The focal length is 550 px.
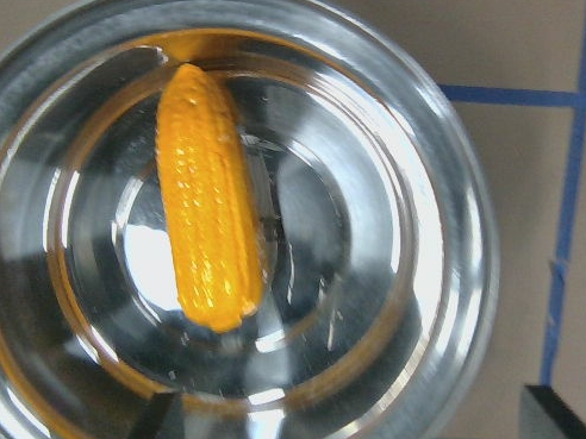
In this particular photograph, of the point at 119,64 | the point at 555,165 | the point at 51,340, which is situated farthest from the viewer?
the point at 555,165

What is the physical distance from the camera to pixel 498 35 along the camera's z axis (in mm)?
341

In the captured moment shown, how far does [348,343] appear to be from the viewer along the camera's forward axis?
32.5 cm

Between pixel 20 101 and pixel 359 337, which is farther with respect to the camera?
pixel 359 337

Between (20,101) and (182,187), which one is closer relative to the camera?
(20,101)

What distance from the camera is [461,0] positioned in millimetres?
339

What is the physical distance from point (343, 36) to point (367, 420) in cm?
17.1

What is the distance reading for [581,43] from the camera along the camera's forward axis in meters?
0.339

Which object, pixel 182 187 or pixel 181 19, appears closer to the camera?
pixel 181 19

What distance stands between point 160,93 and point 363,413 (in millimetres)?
194

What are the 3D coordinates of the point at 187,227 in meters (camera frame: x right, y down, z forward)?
(-0.053, 0.004, 0.280)

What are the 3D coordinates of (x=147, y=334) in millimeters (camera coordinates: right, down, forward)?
(-88, 69, 337)

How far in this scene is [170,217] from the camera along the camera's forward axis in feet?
0.925

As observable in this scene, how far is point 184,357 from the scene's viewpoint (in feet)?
1.115

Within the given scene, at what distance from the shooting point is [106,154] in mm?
311

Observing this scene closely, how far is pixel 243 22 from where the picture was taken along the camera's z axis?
0.751ft

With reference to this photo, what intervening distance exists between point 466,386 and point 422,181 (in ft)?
0.303

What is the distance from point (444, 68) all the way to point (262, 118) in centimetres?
12.3

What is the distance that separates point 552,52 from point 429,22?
8.1cm

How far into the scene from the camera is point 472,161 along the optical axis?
0.743 ft

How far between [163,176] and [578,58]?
26.6 cm

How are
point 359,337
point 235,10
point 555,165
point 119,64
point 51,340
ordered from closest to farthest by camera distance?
point 235,10
point 119,64
point 51,340
point 359,337
point 555,165

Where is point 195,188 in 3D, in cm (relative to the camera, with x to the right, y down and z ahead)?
(-4.8, -1.6, 27.7)
